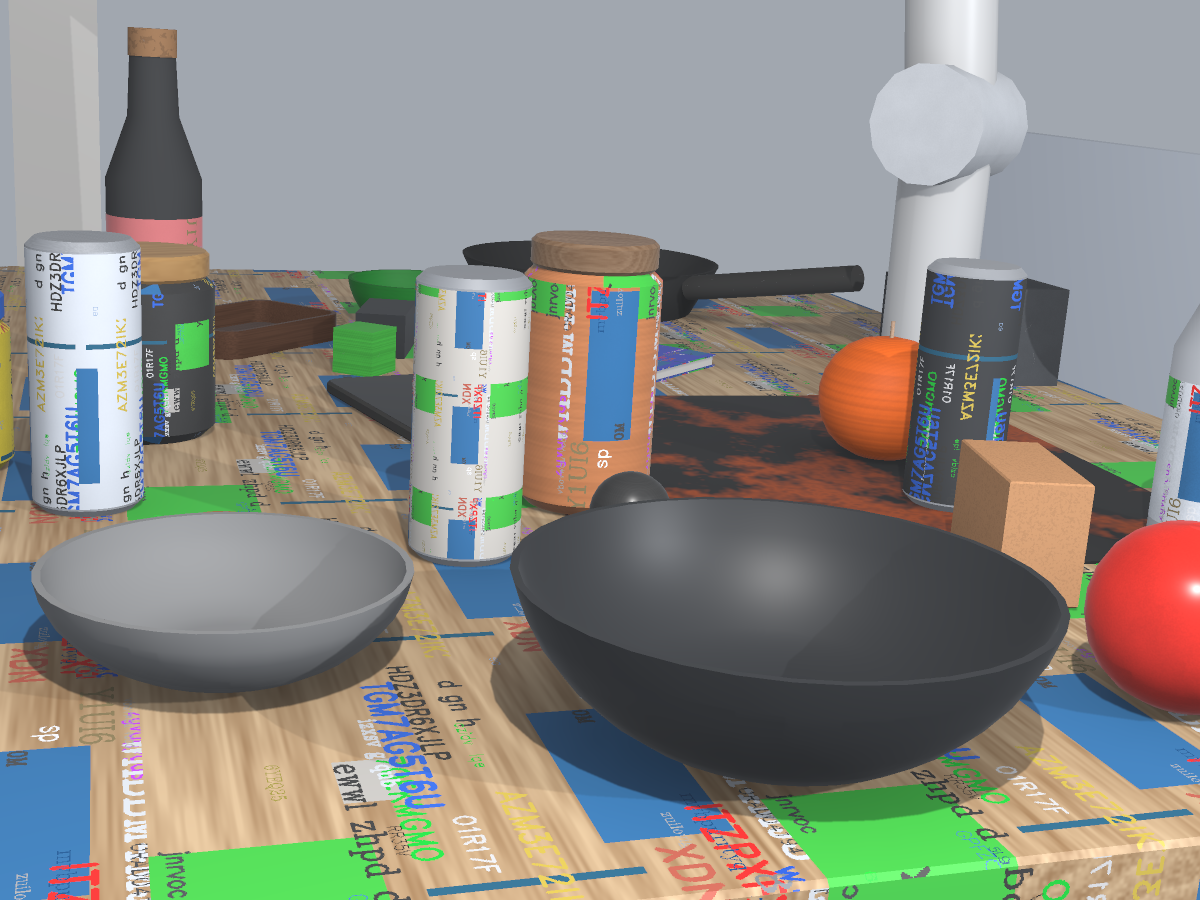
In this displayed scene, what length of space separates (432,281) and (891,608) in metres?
0.247

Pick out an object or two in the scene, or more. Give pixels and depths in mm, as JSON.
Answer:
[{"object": "can", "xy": [468, 413], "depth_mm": 702}]

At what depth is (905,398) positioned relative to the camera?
918 millimetres

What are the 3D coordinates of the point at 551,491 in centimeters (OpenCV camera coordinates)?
(-2.5, 2.1, 80.4)

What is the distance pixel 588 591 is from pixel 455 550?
5.16 inches

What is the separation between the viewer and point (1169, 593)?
0.576 meters

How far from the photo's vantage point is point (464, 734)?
0.550 meters

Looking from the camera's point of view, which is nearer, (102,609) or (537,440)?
(102,609)

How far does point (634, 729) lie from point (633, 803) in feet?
0.080

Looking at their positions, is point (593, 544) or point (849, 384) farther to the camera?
point (849, 384)

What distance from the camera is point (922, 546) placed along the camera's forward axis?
0.621 m

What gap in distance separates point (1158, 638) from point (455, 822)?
0.886ft

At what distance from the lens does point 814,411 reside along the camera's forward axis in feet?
3.548

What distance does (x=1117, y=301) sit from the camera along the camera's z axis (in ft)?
4.887

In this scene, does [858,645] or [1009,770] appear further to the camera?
[858,645]

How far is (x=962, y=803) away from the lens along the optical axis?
521 mm

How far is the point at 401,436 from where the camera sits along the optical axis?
3.124 ft

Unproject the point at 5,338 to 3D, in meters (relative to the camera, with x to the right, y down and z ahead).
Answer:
(-0.310, -0.058, 0.815)
